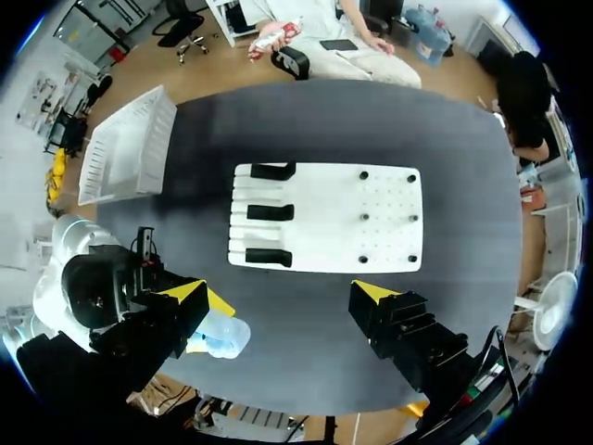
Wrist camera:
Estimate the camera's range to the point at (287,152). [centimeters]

Around 30.1 centimeters.

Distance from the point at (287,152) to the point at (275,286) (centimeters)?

Estimated: 20.8 centimeters.

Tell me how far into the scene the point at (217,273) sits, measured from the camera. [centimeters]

Around 30.0 centimeters.

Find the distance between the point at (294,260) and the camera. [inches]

Approximately 10.8 inches.

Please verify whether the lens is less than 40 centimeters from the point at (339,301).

yep

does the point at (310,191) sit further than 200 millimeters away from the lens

yep

